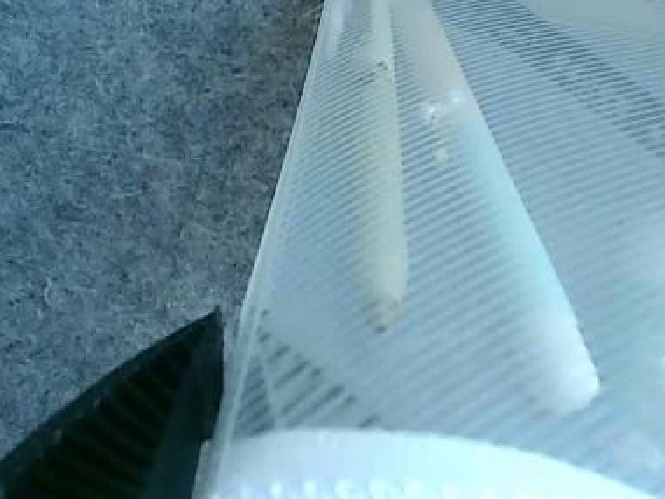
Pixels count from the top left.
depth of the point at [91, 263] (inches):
10.8
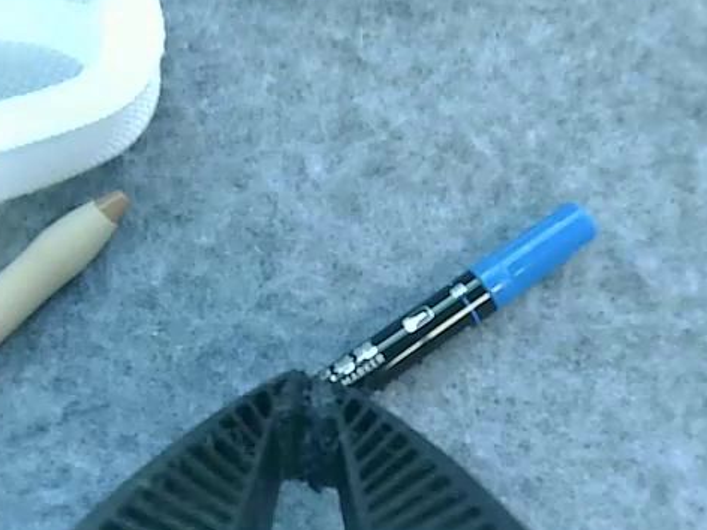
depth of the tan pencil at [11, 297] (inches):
5.2
